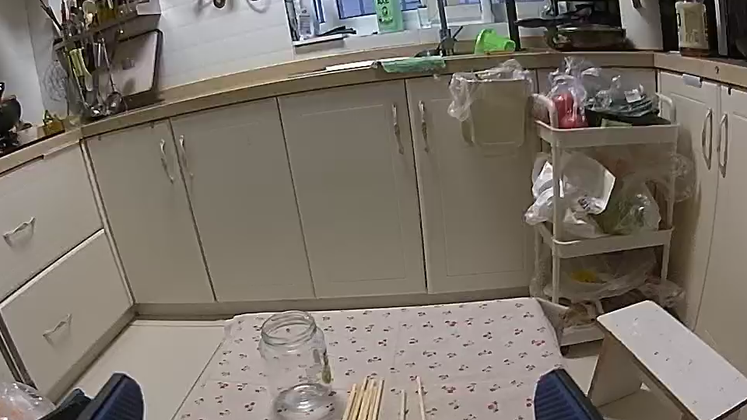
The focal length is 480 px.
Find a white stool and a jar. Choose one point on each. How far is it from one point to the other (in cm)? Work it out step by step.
White stool: at (647, 347), depth ≈ 79.9 cm
Jar: at (293, 343), depth ≈ 55.7 cm
Gap in the image plane ≈ 67.5 cm
Depth gap = 79.9 - 55.7 = 24.2 cm
Straight-line distance = √(gap in the image plane² + depth gap²) = √(67.5² + 24.2²) = 71.7 cm
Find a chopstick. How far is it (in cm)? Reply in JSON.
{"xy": [419, 375], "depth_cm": 63.4}
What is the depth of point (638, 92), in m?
0.966
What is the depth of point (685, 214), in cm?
103.9
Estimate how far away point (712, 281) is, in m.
0.923
